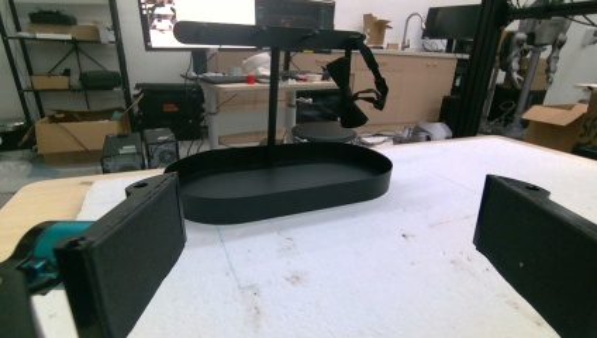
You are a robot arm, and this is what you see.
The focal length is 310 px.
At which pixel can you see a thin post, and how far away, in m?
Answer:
(x=272, y=99), 0.4 metres
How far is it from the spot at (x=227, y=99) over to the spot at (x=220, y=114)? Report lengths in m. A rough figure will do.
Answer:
0.2 metres
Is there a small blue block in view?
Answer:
nope
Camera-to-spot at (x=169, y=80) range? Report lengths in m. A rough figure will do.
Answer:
2.8 metres
